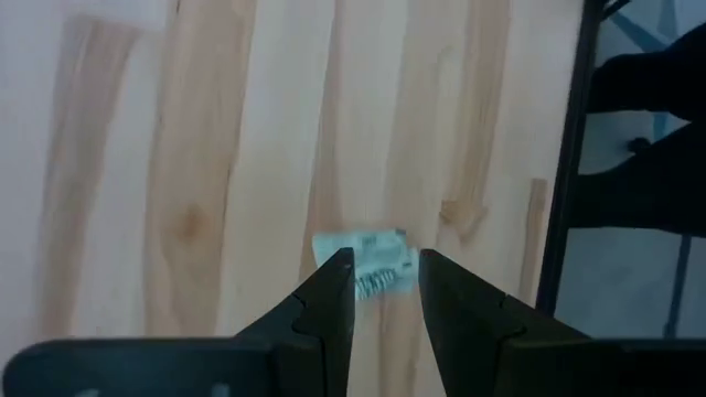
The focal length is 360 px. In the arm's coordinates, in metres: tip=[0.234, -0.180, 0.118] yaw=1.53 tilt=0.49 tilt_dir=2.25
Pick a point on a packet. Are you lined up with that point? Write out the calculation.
Packet: at (364, 253)
Where the gripper would land: (304, 227)
Offset right in the picture: about 0.036 m
Offset up in the picture: about -0.017 m
Picture right, in the arm's axes = (cos(yaw), sin(yaw)) = (cos(1.53), sin(1.53)) = (0.041, 0.999)
Picture up, in the arm's axes = (-sin(yaw), cos(yaw)) = (-0.999, 0.041)
Move = offset right * picture right + offset up * picture up = 0.036 * (0.041, 0.999) + (-0.017) * (-0.999, 0.041) = (0.018, 0.035) m
New position = tip + move = (0.234, -0.180) + (0.018, 0.035) = (0.252, -0.145) m
Length of the move = sqrt(0.018^2 + 0.035^2) = 0.039 m
Lined up (within 0.02 m)? 0.039 >= 0.02, so no
